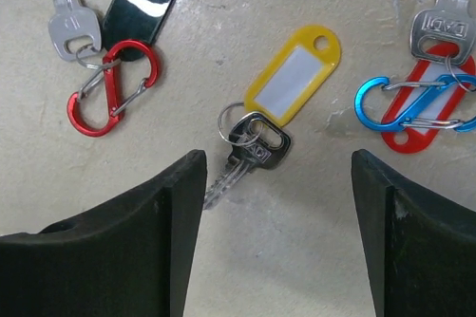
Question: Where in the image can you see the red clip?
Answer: column 78, row 115

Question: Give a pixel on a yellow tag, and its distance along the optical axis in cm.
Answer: column 292, row 83, 15.4 centimeters

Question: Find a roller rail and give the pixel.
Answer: I can't spot any roller rail.

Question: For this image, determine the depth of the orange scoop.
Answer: I don't see an orange scoop.

